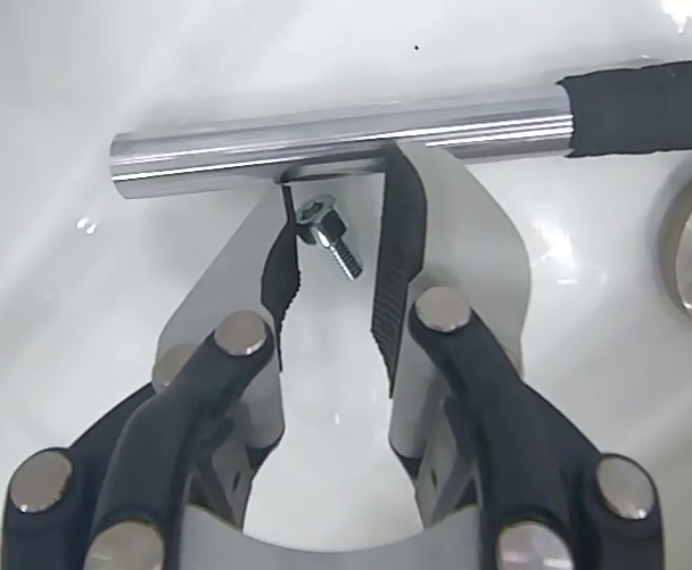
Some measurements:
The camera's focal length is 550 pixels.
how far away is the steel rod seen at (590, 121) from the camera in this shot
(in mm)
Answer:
119 mm
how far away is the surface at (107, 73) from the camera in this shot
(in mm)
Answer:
132 mm
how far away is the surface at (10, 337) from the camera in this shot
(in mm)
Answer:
172 mm
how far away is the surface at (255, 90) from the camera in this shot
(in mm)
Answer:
133 mm
